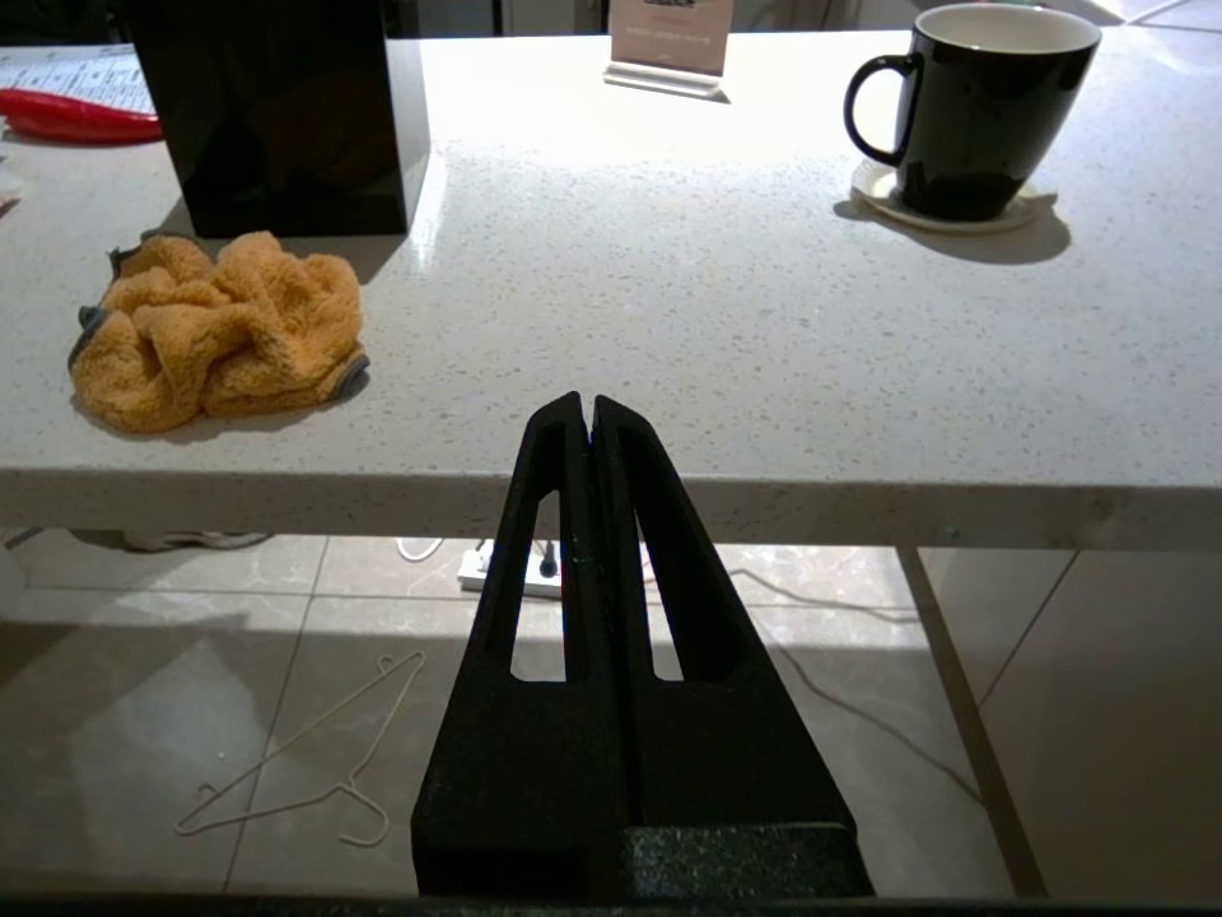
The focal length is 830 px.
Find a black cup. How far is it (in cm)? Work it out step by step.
Location: (993, 68)
Edges: (880, 57), (1052, 140)
Apparent size = sqrt((1052 - 880)^2 + (140 - 57)^2) = 191 px
Actual size ≈ 10.5 cm
Depth = focal length * actual size / apparent size = 830 * 10.5 / 191 = 45.6 cm
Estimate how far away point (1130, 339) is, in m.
0.398
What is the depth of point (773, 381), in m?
0.385
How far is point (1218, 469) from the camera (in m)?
0.332
